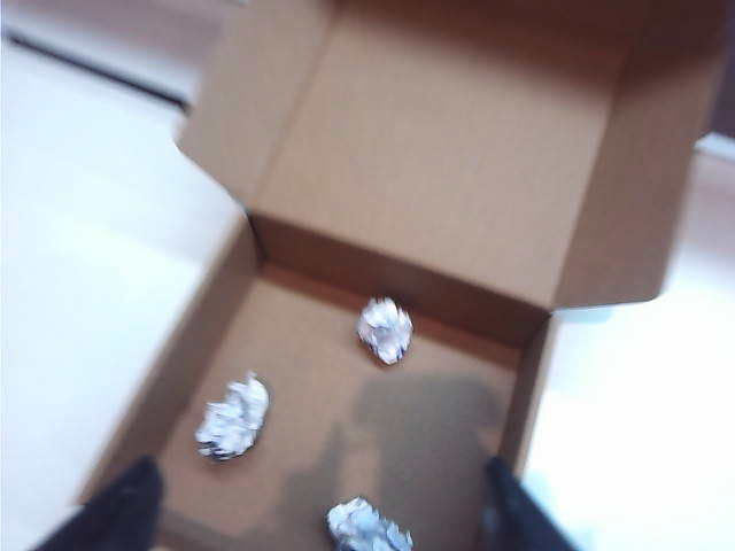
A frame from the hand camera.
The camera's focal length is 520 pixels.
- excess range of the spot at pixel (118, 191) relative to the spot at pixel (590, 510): 10.3 cm
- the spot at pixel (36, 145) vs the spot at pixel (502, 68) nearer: the spot at pixel (502, 68)
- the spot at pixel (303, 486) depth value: 31.7 cm
